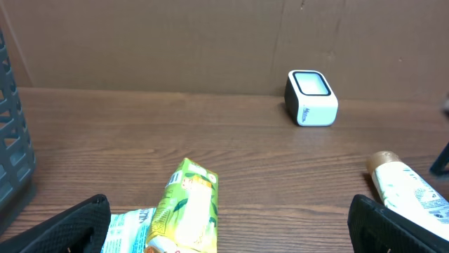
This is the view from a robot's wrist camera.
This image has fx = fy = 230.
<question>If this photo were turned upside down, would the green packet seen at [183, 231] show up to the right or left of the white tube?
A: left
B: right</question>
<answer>B: right</answer>
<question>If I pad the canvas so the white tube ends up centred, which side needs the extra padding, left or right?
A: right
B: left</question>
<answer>A: right</answer>
